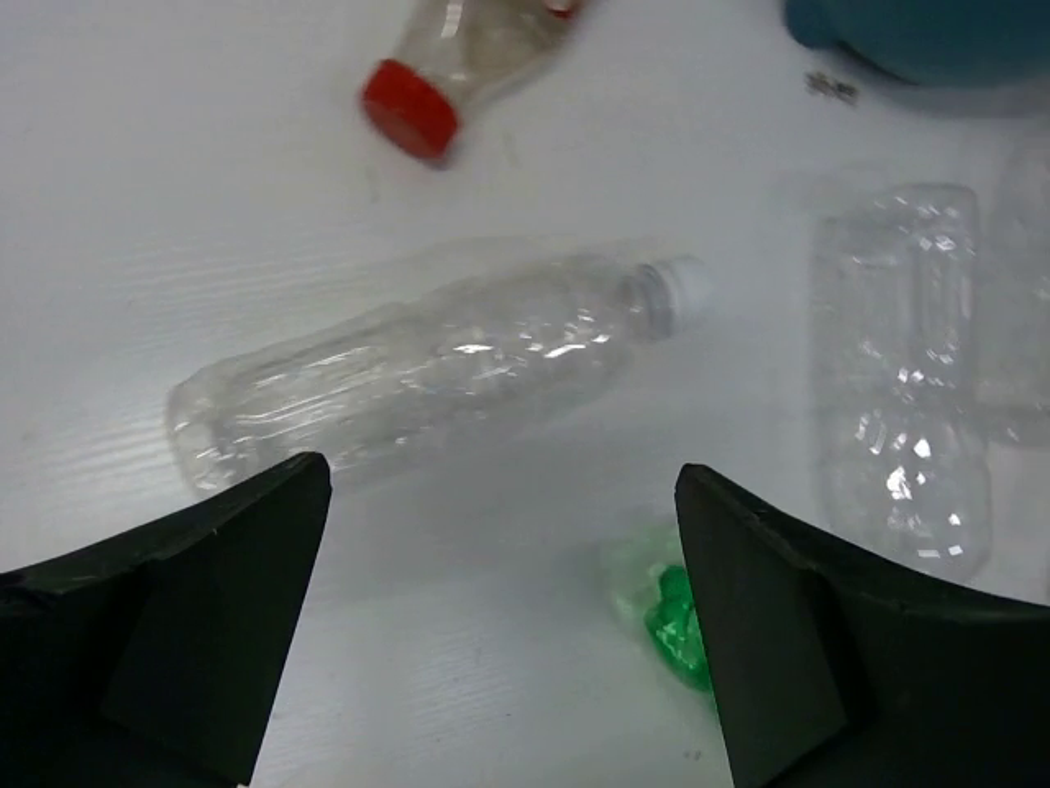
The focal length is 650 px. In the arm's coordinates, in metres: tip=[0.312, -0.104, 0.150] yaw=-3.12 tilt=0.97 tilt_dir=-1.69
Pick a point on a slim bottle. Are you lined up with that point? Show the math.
Slim bottle: pixel (443, 370)
Spot straight below the gripper: (449, 460)
Gap right in the image ≈ -0.003 m
Gap up in the image ≈ 0.039 m
Image right, in the arm's axes = (cos(yaw), sin(yaw)) = (cos(-3.12), sin(-3.12)) = (-1.000, -0.022)
Image up, in the arm's axes = (-sin(yaw), cos(yaw)) = (0.022, -1.000)
Move = gap right × image right + gap up × image up = -0.003 × (-1.000, -0.022) + 0.039 × (0.022, -1.000) = (0.004, -0.039) m
Target = tip + move = (0.312, -0.104) + (0.004, -0.039) = (0.316, -0.143) m
Distance to move = √(0.004² + (-0.039)²) = 0.039 m
Lined up (within 0.02 m)? 0.039 ≥ 0.02, so no
